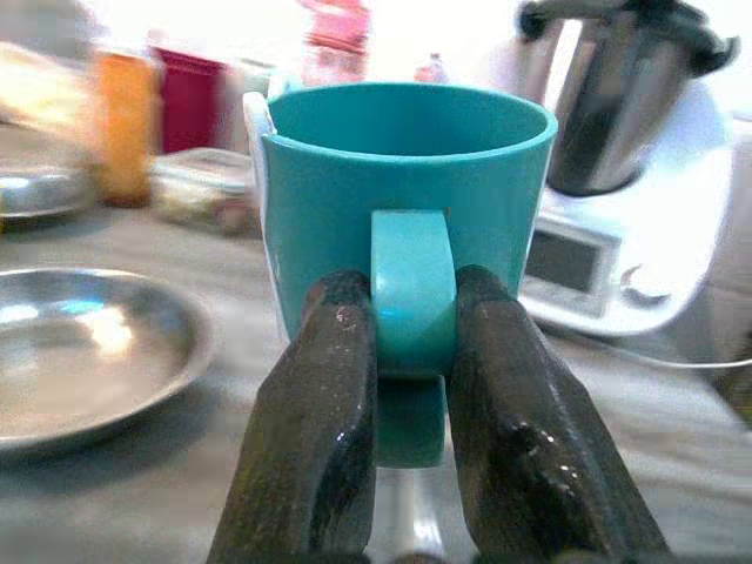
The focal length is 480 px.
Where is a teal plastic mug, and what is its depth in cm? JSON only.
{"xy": [403, 185], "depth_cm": 9.2}
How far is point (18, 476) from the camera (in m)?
0.21
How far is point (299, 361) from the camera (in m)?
0.07
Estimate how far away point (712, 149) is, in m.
0.52
